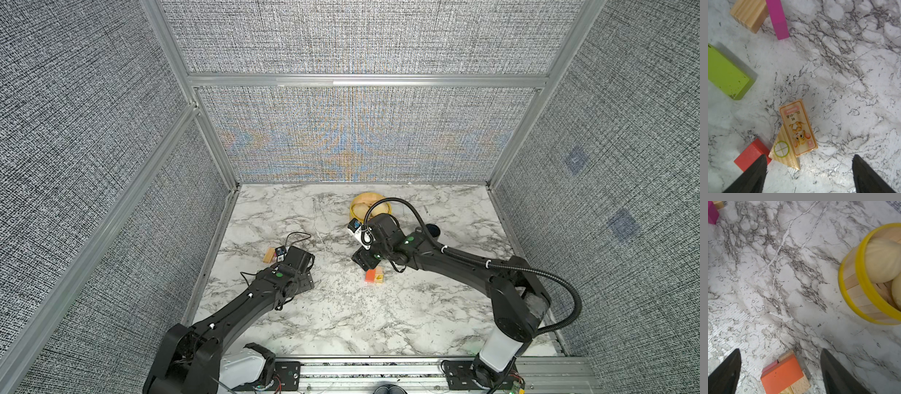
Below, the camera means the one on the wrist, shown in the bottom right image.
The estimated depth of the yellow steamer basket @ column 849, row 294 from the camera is 230mm.
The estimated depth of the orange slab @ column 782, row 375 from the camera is 164mm.
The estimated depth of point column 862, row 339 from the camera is 238mm.
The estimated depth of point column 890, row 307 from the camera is 185mm.
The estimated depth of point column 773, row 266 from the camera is 223mm.
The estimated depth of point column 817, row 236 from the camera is 263mm.
